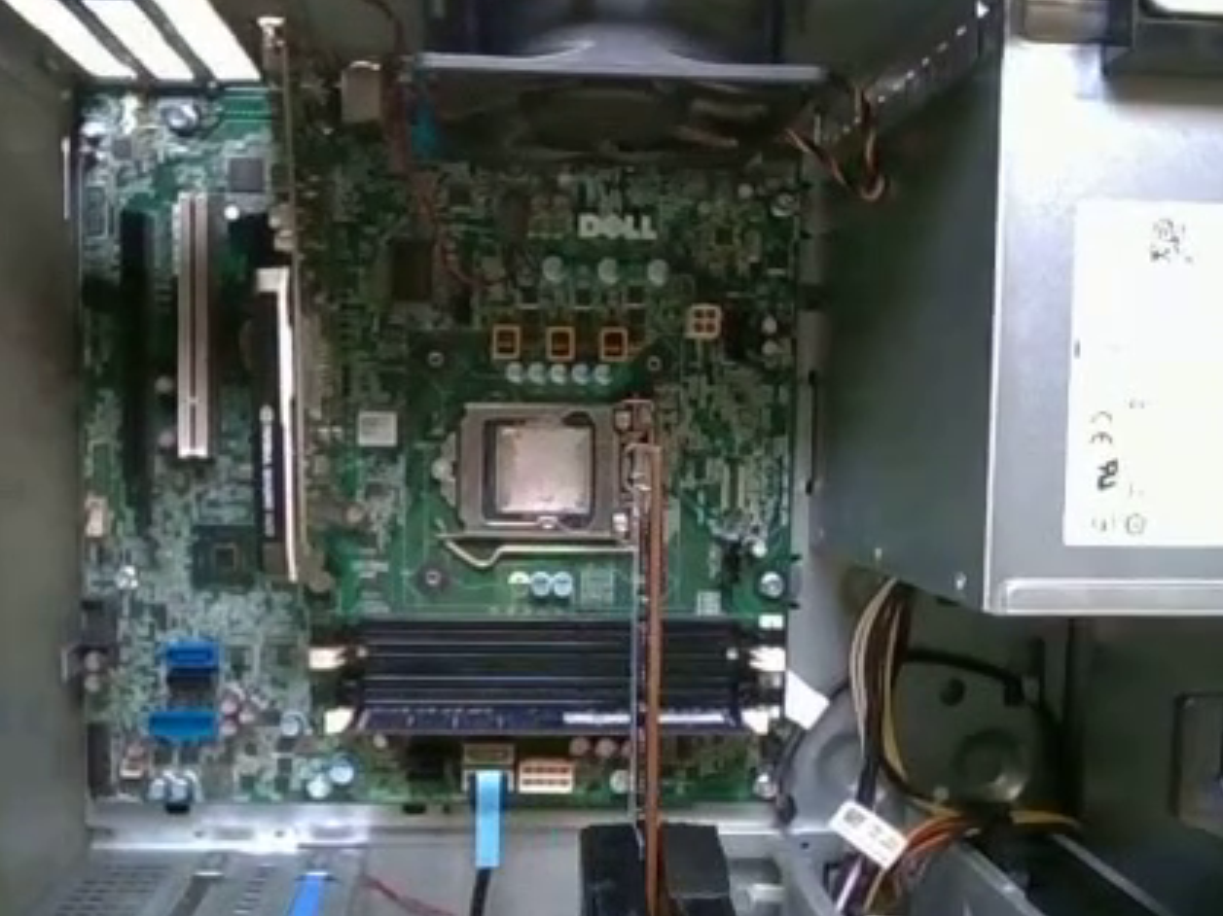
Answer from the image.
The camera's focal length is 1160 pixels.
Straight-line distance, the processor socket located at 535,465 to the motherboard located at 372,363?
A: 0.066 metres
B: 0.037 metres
A
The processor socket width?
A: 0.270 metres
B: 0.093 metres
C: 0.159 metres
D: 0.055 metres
D
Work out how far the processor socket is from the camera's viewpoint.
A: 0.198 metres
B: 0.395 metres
B
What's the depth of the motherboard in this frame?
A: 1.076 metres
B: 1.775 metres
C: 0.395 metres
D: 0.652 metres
C
